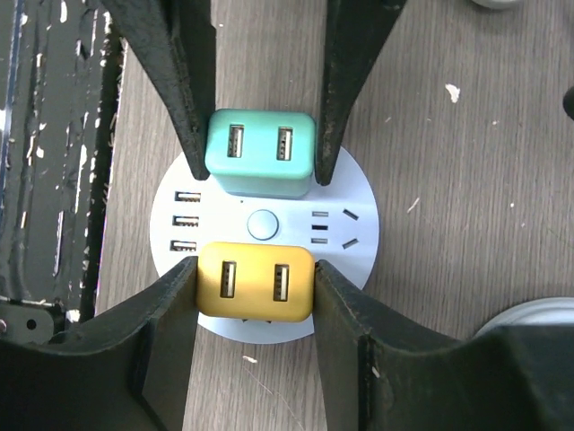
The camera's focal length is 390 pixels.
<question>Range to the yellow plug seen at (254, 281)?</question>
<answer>12.8 cm.</answer>
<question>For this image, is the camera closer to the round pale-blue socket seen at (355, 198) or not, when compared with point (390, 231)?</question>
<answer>yep</answer>
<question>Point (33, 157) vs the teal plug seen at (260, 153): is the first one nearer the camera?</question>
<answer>nope</answer>
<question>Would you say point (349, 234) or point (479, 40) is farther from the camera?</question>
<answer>point (479, 40)</answer>
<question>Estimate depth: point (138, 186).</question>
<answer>It's 22.5 cm away.</answer>
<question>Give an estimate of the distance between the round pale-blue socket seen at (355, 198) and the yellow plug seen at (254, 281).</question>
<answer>About 7.7 cm.</answer>
